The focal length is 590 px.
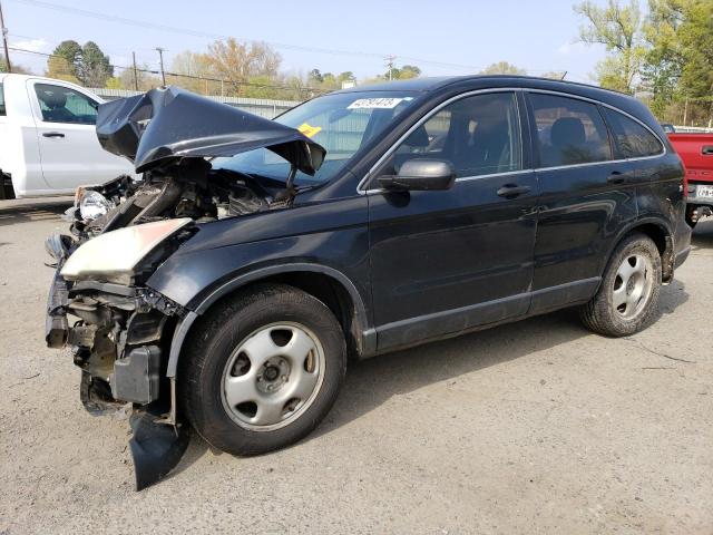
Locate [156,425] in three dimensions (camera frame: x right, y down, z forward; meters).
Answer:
(-0.98, 0.77, 2.89)

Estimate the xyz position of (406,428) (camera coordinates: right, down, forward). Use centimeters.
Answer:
(27, 88, 321)

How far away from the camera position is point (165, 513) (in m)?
2.51

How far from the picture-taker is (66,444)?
301 centimetres

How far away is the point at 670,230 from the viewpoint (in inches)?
182

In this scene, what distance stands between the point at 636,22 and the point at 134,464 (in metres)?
51.4

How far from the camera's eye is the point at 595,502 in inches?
103

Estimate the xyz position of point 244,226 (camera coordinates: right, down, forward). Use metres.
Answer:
(-0.52, -0.19, 2.76)

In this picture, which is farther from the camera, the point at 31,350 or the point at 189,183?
the point at 31,350

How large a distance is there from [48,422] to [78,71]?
2152 inches

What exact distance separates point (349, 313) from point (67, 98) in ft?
24.9

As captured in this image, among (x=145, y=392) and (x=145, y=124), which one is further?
(x=145, y=124)

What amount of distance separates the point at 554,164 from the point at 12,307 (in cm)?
453

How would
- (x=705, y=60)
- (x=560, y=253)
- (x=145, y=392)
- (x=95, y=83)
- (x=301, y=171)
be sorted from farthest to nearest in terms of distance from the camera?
(x=95, y=83) > (x=705, y=60) > (x=560, y=253) > (x=301, y=171) > (x=145, y=392)

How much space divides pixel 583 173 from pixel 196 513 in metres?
3.16

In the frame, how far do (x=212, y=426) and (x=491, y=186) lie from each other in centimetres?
207

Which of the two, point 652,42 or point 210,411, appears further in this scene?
point 652,42

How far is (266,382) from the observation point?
9.55ft

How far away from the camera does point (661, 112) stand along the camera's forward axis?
4350 cm

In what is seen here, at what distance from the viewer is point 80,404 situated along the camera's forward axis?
341 centimetres

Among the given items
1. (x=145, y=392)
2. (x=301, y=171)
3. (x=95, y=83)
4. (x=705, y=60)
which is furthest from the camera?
(x=95, y=83)

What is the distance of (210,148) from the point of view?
2746 millimetres

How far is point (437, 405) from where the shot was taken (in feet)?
11.4
